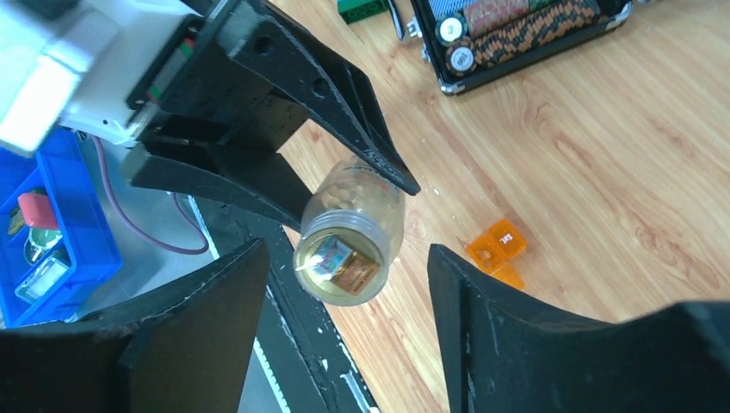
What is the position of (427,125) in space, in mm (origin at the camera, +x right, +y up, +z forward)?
(86, 103, 483)

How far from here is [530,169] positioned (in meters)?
0.428

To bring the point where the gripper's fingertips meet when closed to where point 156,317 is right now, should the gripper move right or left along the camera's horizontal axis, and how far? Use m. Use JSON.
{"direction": "left", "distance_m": 0.036}

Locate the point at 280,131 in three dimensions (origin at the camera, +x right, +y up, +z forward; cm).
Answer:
(-4.9, 4.4, 22.4)

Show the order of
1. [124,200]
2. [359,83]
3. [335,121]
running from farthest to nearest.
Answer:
[124,200] → [359,83] → [335,121]

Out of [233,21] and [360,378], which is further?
[360,378]

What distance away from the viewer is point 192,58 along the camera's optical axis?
0.141 m

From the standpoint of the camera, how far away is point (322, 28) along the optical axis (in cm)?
56.5

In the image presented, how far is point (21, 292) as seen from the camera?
642mm

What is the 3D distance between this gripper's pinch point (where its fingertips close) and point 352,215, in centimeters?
1.4

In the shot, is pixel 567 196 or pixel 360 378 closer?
pixel 567 196

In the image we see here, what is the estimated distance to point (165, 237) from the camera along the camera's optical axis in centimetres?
63.0

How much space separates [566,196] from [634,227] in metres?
0.070

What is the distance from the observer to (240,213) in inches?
22.67

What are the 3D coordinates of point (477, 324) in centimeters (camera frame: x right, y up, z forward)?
(2.6, -2.7, 8.2)

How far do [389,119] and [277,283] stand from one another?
0.284m

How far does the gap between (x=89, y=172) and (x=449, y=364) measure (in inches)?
33.37

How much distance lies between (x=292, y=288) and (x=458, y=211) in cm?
25.6

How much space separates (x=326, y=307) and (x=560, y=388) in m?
0.471

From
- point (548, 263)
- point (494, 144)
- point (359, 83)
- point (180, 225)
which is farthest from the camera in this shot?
point (180, 225)

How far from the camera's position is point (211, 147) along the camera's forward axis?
0.615 feet

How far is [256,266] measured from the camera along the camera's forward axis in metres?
0.133

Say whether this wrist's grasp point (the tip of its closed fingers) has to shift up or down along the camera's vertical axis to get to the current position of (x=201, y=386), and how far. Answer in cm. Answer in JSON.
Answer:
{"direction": "down", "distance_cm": 2.7}

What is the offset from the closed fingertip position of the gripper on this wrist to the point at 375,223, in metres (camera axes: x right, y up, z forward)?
(0.012, 0.010, 0.005)

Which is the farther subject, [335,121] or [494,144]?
[494,144]

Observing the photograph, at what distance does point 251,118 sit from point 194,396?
0.143 m

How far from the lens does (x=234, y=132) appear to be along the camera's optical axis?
0.197 meters
